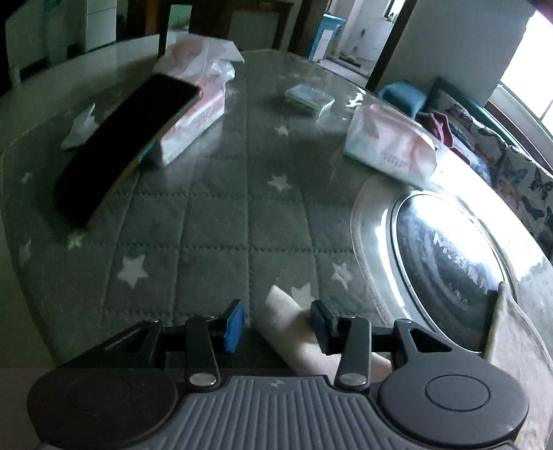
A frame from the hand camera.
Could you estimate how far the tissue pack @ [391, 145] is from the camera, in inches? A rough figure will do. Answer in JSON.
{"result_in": 12}
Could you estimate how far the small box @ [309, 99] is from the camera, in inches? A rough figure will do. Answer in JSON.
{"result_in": 14}
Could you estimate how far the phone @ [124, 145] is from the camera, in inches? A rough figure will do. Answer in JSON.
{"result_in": 8}
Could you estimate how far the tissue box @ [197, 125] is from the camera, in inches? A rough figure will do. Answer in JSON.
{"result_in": 10}
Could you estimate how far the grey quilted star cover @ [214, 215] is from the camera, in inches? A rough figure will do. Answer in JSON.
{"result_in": 9}
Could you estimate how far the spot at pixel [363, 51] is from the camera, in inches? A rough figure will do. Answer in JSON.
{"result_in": 125}
